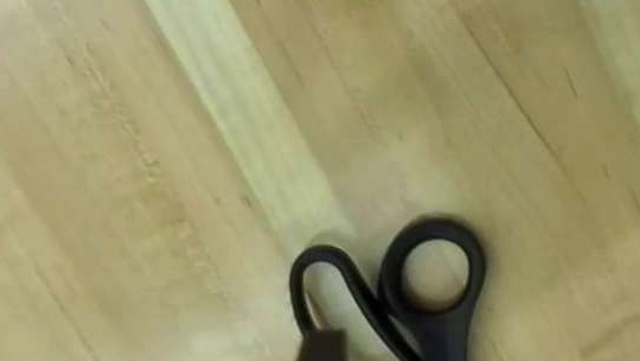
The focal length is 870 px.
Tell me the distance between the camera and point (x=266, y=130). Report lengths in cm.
32.2 centimetres.
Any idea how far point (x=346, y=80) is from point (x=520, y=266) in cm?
9.1 centimetres.
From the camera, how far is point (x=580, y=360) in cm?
31.1 centimetres.
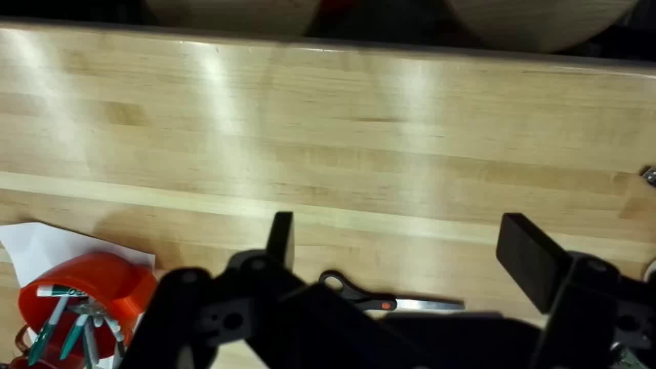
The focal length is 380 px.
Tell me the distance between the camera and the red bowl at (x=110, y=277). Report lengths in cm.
49.6 centimetres.
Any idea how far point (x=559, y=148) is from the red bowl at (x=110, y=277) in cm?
55.2 centimetres.
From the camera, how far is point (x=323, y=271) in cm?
48.0 centimetres.
